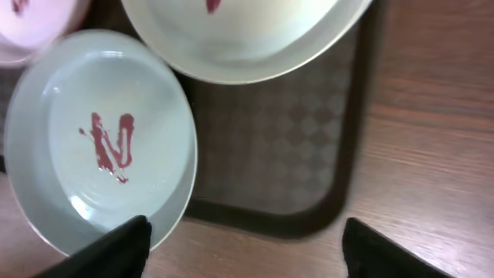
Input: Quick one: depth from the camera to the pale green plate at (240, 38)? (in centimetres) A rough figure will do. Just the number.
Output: 19
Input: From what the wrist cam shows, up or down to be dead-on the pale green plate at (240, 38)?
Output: up
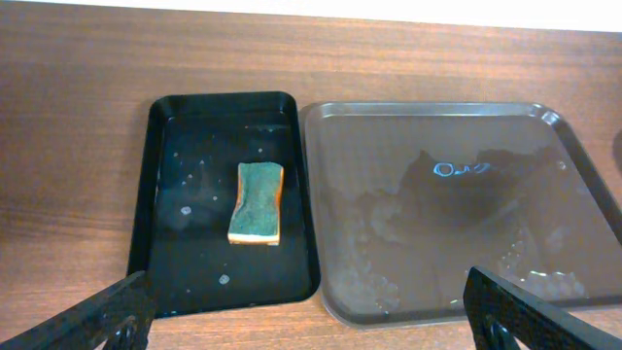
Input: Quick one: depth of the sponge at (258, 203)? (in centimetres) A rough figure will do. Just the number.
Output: 35
